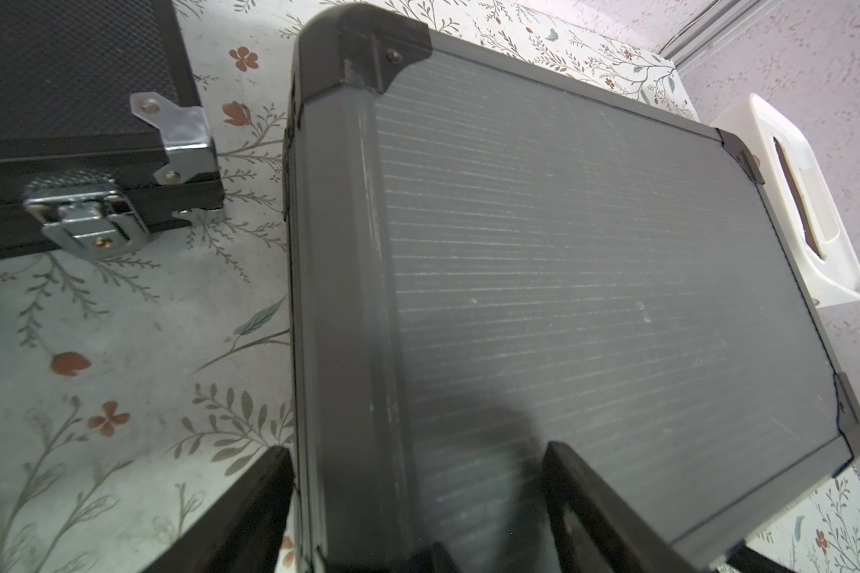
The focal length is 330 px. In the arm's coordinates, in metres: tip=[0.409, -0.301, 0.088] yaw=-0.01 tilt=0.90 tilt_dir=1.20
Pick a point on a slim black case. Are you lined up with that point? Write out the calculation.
Slim black case: pixel (76, 42)
Where the gripper would land if lowered straight down: (425, 460)
Gap right in the image ≈ -0.121 m
Gap up in the image ≈ 0.128 m
Image right, in the arm's axes = (cos(yaw), sin(yaw)) = (cos(-0.01), sin(-0.01)) = (1.000, -0.010)
Image up, in the arm's axes = (-sin(yaw), cos(yaw)) = (0.010, 1.000)
Move = gap right × image right + gap up × image up = -0.121 × (1.000, -0.010) + 0.128 × (0.010, 1.000) = (-0.120, 0.129) m
Goal = tip + move = (0.409, -0.301) + (-0.120, 0.129) = (0.289, -0.172) m
Length of the move = √((-0.120)² + 0.129²) = 0.176 m
Lined up (within 0.02 m)? 0.176 ≥ 0.02, so no
